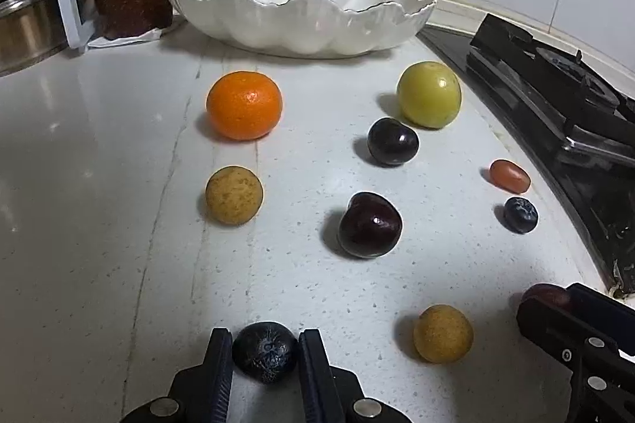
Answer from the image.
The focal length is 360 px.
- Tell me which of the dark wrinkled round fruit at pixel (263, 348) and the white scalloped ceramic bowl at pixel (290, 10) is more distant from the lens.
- The white scalloped ceramic bowl.
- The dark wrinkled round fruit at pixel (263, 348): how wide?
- 0.8 inches.
